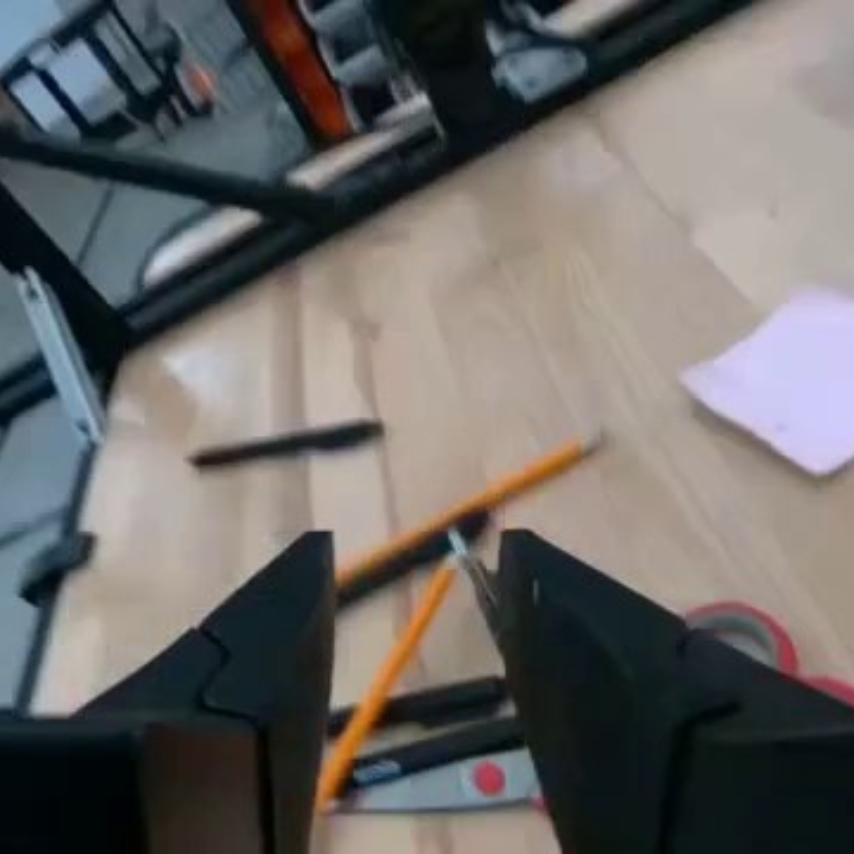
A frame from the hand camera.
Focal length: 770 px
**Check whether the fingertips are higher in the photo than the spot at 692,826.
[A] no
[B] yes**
B

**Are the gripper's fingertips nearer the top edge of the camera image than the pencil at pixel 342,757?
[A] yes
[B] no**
A

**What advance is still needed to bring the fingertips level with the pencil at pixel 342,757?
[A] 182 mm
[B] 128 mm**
B

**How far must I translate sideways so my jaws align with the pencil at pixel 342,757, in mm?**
8 mm left

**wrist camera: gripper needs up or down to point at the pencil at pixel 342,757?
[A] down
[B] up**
A

